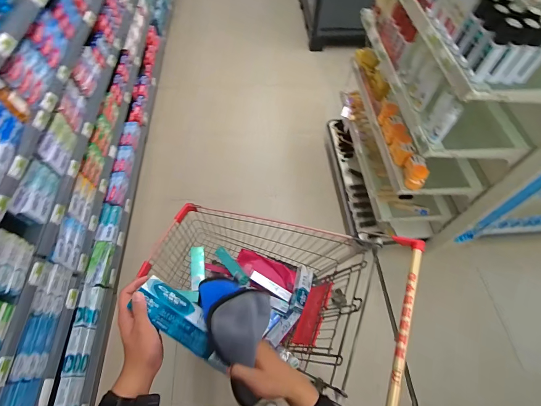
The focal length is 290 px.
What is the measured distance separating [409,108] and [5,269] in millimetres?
1504

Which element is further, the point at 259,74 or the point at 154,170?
the point at 259,74

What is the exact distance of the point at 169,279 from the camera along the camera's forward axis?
1.144 metres

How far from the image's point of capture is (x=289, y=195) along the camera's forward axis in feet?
6.417

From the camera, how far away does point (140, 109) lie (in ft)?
6.324

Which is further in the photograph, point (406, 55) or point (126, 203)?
point (126, 203)

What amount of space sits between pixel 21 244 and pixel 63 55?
2.788 ft

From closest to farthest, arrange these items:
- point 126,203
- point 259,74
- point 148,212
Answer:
point 126,203, point 148,212, point 259,74

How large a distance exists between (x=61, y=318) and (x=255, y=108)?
1.847 m

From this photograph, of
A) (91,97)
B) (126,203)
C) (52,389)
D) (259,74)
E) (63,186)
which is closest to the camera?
(52,389)

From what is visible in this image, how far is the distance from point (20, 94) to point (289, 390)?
1285 millimetres

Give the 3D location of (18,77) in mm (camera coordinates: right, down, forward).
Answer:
(-896, -446, 1024)

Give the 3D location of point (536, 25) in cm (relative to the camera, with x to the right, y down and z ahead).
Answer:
(61.4, -40.9, 66.3)

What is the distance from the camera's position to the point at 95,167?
143.5 cm

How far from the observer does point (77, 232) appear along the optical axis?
128.3 centimetres

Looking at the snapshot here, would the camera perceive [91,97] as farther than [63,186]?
Yes

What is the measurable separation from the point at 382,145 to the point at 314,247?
613 mm

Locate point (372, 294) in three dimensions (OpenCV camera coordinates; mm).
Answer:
(533, 478, 1498)

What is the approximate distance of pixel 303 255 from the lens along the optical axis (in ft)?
3.687

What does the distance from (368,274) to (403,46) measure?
91.1cm

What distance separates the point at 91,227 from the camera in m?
1.386

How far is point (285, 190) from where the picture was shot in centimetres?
198.2

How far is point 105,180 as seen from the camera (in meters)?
1.524
